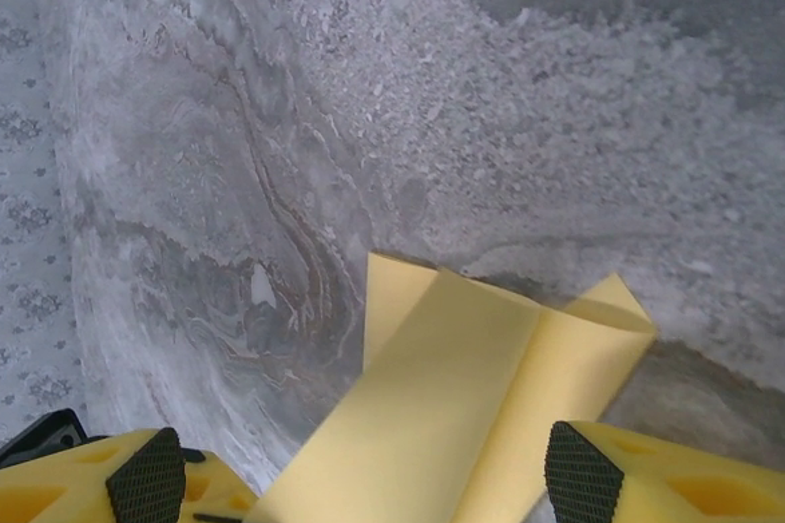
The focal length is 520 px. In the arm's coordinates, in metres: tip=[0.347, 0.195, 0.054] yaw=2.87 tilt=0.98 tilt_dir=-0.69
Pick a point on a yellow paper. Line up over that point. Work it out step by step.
Yellow paper: at (364, 499)
Where the gripper would land: (492, 403)
Gap right in the picture ≈ -0.019 m
Gap up in the picture ≈ -0.023 m
Picture right, in the arm's axes = (cos(yaw), sin(yaw)) = (cos(2.87), sin(2.87)) = (-0.963, 0.268)
Picture up, in the arm's axes = (-sin(yaw), cos(yaw)) = (-0.268, -0.963)
Move = gap right × picture right + gap up × picture up = -0.019 × (-0.963, 0.268) + (-0.023) × (-0.268, -0.963) = (0.024, 0.017) m
Goal = tip + move = (0.347, 0.195) + (0.024, 0.017) = (0.371, 0.212) m
Distance to move = √(0.024² + 0.017²) = 0.029 m
Lined up before the move (within 0.02 m)? 0.029 ≥ 0.02, so no
